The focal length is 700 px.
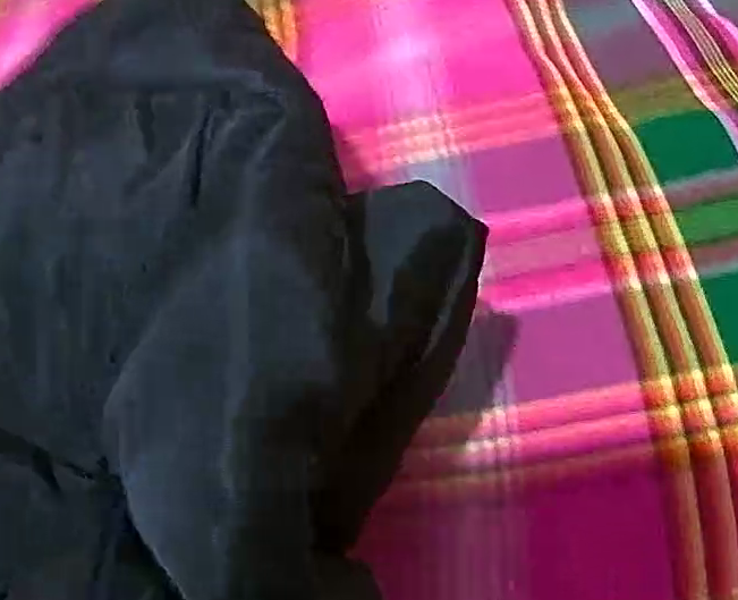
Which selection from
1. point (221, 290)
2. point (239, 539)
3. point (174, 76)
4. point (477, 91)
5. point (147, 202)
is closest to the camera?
point (239, 539)

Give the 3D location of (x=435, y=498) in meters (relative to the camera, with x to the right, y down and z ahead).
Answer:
(0.020, 0.055, 0.190)

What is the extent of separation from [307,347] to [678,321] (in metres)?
0.144

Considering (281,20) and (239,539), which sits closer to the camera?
(239,539)

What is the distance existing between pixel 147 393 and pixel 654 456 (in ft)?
0.462

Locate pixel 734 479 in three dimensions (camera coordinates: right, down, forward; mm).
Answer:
(103, 46, 168)

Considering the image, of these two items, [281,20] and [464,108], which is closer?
[464,108]

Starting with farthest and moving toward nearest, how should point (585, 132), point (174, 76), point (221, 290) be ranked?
point (585, 132) → point (174, 76) → point (221, 290)

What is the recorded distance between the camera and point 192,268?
0.386 feet

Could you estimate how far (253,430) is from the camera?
96mm

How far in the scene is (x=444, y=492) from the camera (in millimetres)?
191

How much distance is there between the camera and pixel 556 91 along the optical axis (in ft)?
0.901

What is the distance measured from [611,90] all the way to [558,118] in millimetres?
29

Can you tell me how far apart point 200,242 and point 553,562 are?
0.400ft

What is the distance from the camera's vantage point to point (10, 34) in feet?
1.503

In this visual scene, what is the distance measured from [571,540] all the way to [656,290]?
0.275ft

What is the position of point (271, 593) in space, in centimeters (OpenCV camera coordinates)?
(-1.1, 3.8, 8.5)

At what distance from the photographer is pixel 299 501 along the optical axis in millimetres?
94

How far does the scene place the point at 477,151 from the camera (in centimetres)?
26.6

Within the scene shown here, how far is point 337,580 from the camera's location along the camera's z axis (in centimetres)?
9.1

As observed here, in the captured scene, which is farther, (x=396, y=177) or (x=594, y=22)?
(x=594, y=22)

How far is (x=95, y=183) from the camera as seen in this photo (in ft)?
0.461

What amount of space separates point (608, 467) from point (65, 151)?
0.533 feet
